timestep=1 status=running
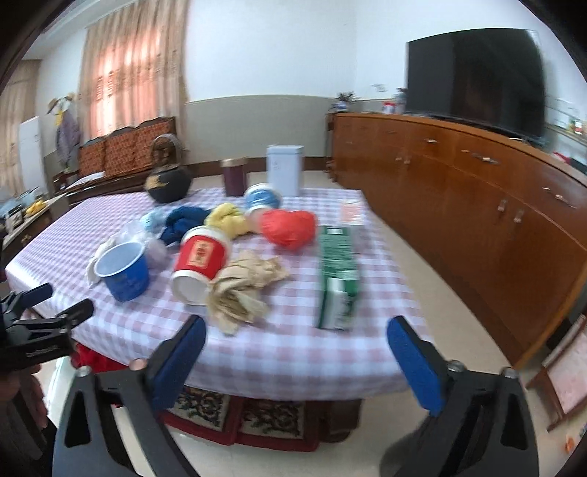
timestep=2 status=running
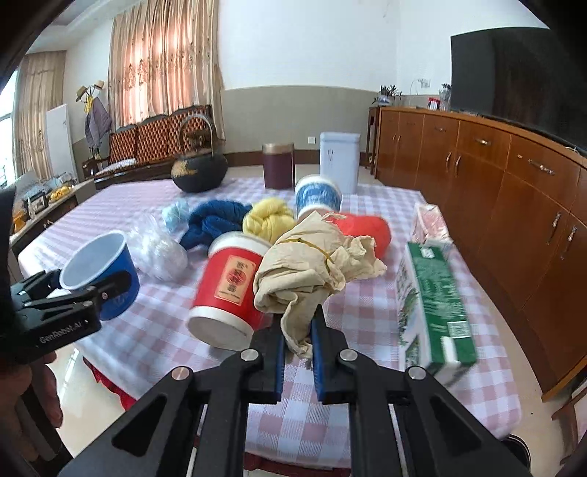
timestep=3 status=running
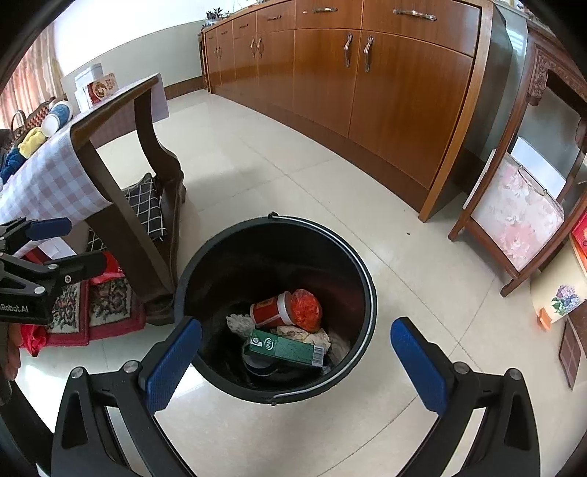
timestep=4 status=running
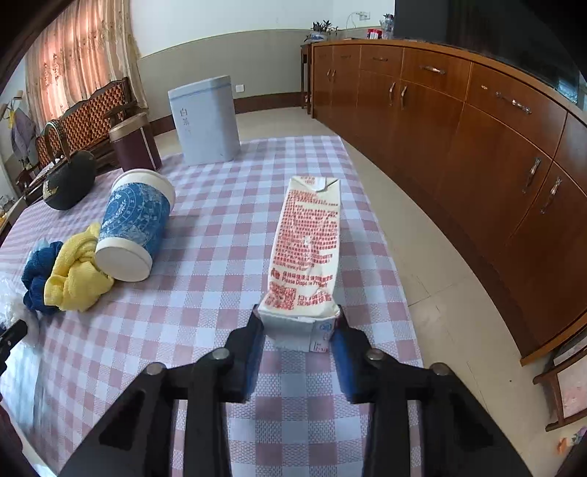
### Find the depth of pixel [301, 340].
about 11.1 centimetres

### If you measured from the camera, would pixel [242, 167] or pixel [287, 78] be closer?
pixel [242, 167]

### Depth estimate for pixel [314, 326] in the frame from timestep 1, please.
about 22.4 centimetres

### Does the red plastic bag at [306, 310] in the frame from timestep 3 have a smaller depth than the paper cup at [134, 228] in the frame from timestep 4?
no

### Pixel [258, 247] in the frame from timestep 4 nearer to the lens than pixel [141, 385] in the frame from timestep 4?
no

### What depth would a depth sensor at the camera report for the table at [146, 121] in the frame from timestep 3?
about 46.4 centimetres

